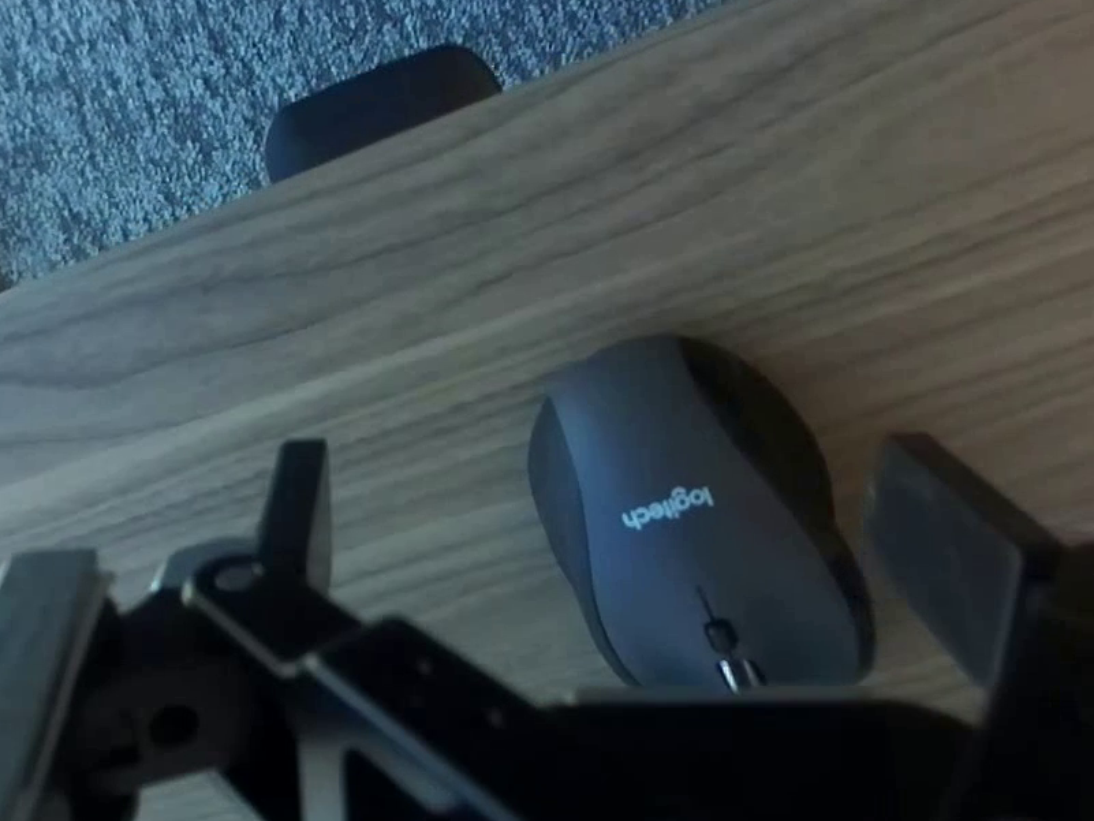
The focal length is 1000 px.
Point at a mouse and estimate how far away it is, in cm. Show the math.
Pixel: (672, 533)
Edges: (563, 568), (829, 482)
Apparent size = √((829 - 563)² + (568 - 482)²) = 280 px
Real size ≈ 6.7 cm
Distance from the camera = focal length × real size / apparent size = 1000 × 6.7 / 280 = 23.9 cm
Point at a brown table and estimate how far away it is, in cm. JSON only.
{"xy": [1055, 191], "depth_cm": 22.7}
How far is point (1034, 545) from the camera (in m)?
0.125
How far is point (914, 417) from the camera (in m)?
0.246
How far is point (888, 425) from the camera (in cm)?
24.7
